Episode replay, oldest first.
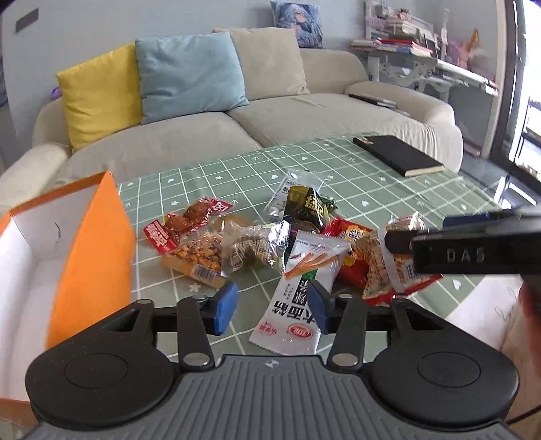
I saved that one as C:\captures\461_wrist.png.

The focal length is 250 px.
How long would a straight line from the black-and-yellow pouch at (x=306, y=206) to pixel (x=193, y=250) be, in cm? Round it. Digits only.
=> 15
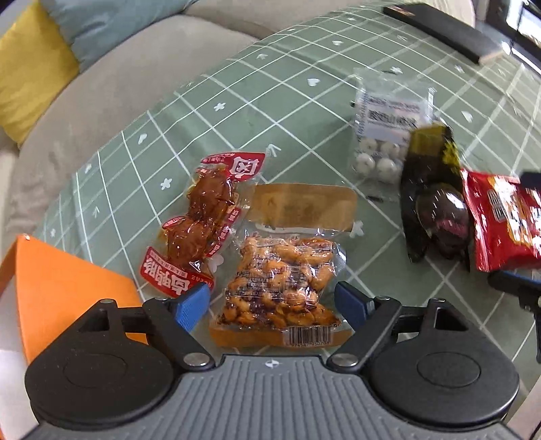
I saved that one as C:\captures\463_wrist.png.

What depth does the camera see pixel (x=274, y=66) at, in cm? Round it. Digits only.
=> 27
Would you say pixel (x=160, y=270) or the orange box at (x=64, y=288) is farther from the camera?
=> pixel (x=160, y=270)
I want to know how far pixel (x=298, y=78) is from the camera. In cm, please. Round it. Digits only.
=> 25
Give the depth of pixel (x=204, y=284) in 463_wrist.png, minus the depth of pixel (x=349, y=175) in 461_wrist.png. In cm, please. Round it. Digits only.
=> -33
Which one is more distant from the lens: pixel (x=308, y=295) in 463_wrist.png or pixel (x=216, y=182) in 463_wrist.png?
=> pixel (x=216, y=182) in 463_wrist.png
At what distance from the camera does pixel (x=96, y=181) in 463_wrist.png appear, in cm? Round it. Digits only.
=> 26
